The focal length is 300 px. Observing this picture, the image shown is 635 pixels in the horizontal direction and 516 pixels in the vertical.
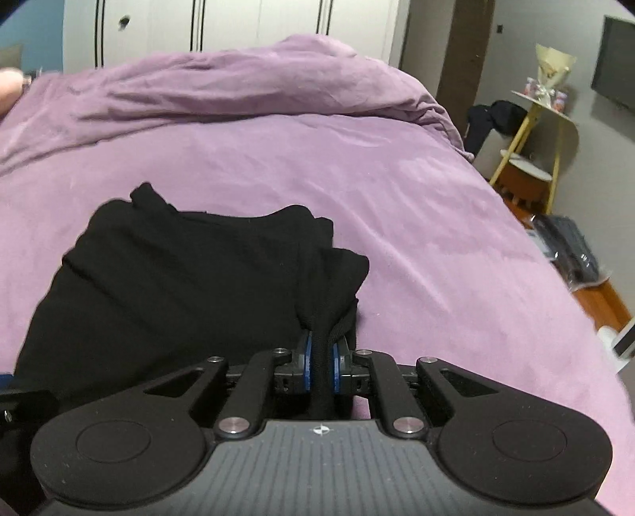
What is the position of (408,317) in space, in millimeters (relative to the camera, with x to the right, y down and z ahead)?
(59, 33, 192)

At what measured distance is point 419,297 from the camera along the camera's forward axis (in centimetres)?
20.6

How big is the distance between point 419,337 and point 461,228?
6.21 inches

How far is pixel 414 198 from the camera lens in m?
0.32

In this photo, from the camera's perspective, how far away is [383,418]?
5.8 centimetres

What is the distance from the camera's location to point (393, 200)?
30.9 centimetres

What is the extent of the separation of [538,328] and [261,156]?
0.38 meters

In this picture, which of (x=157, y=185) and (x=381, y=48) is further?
(x=381, y=48)

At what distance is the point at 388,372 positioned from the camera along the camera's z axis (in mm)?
82

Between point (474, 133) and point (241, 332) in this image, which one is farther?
point (474, 133)

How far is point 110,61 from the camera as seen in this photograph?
1247mm

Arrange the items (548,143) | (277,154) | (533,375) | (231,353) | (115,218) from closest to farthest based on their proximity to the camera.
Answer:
(231,353)
(533,375)
(115,218)
(277,154)
(548,143)

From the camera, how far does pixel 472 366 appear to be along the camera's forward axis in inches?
6.49

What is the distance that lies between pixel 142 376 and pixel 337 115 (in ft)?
2.10

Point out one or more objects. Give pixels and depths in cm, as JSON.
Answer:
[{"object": "bunched purple duvet", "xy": [237, 87], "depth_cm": 51.9}, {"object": "garment", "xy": [178, 286], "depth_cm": 15.8}, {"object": "yellow side table", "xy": [530, 122], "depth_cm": 120.3}]

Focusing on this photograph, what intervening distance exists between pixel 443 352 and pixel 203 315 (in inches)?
5.72

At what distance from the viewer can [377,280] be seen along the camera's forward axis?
0.21 metres

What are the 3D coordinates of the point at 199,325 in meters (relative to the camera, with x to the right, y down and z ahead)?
(-0.062, 0.029, 0.141)
